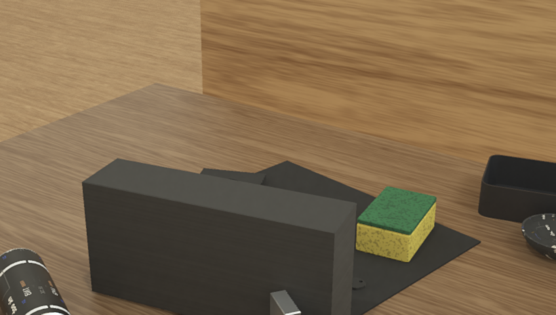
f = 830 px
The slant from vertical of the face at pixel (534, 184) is 0 deg.
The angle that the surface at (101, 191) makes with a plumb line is 0 deg.
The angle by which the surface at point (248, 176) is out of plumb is 90 deg.
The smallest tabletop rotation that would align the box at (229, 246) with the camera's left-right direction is 22 deg.
